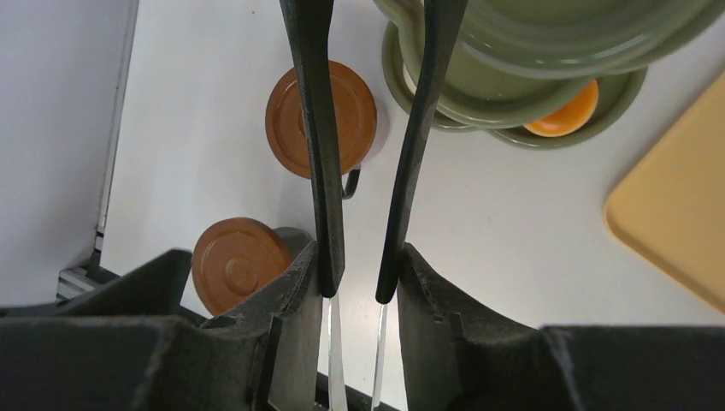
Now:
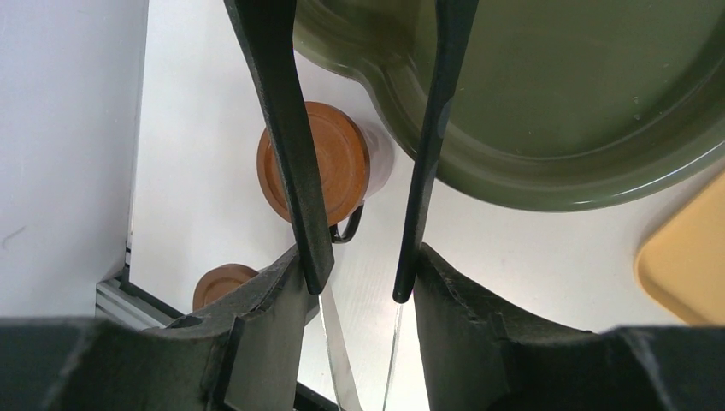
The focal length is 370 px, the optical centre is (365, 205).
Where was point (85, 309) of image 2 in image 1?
[45, 299]
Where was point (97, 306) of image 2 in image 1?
[58, 295]
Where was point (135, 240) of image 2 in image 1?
[109, 221]
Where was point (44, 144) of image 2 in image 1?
[18, 113]
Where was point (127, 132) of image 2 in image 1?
[106, 111]
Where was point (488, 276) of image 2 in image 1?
[476, 233]
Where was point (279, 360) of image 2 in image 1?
on the gripper
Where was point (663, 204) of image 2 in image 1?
[624, 159]
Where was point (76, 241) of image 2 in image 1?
[42, 222]
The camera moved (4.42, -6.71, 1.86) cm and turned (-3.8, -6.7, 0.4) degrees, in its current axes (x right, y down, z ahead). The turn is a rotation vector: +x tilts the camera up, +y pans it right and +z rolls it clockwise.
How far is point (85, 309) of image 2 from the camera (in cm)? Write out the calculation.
Same point in image 1: (45, 299)
Lens distortion: small
Corrected for the turn = (45, 299) rotated by (3.8, 6.7, -0.4) degrees = (118, 268)
Shift in y = 268 - 309 = -41 px
Pixels from centre = 268 - 205 = 63 px
Depth = (focal length × move down - pixels from centre × move ahead) / shift = (370 × (-6.71) - 63 × 1.86) / (-41) = (-2482.7 - 117.18) / (-41) = -2599.88 / (-41) = 63.4 cm
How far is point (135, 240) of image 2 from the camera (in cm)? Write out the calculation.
Same point in image 1: (109, 221)
Lens distortion: small
Corrected for the turn = (109, 221) rotated by (3.8, 6.7, -0.4) degrees = (169, 198)
Shift in y = 198 - 240 = -42 px
Pixels from centre = 198 - 205 = -7 px
Depth = (focal length × move down - pixels from centre × move ahead) / shift = (370 × (-6.71) - (-7) × 1.86) / (-42) = (-2482.7 - (-13.02)) / (-42) = -2469.68 / (-42) = 58.8 cm
